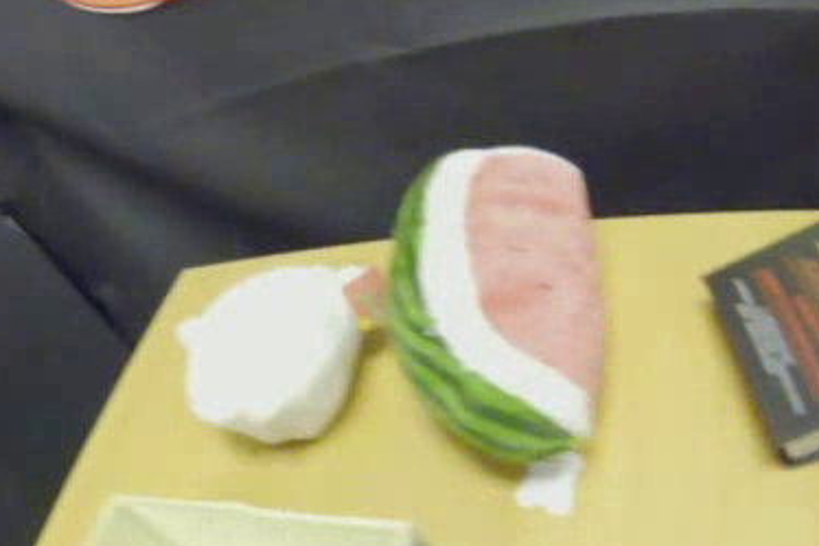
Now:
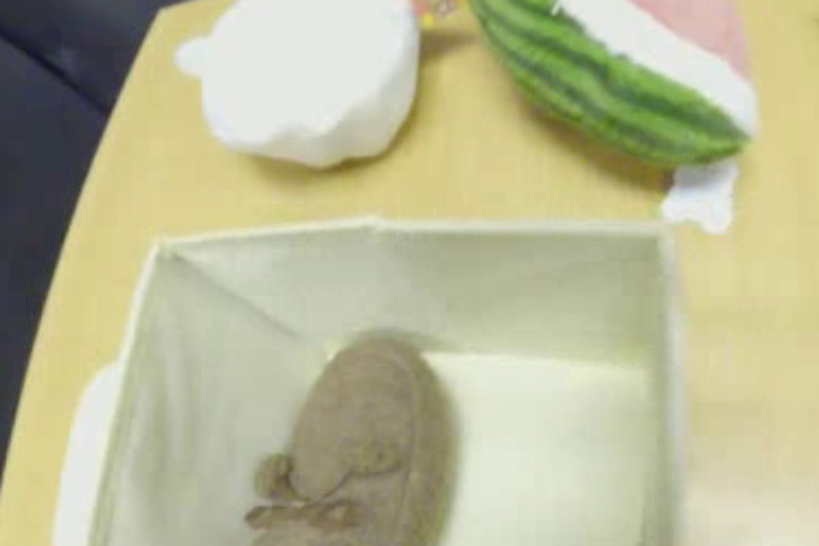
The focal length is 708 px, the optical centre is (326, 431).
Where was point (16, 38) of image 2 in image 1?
[66, 266]
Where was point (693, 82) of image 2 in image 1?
[527, 394]
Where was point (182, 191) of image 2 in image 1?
[165, 446]
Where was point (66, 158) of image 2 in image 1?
[96, 382]
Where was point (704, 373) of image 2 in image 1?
out of view
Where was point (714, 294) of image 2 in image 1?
out of view
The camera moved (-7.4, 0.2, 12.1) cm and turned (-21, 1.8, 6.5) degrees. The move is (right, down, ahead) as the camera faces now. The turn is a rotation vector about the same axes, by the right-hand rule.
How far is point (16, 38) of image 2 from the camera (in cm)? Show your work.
Match in image 1: (66, 266)
Lens distortion: too large to triangulate
Estimated depth ~ 72.5 cm
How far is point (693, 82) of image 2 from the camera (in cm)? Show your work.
Match in image 1: (527, 394)
Lens distortion: too large to triangulate
Estimated depth ~ 25.4 cm
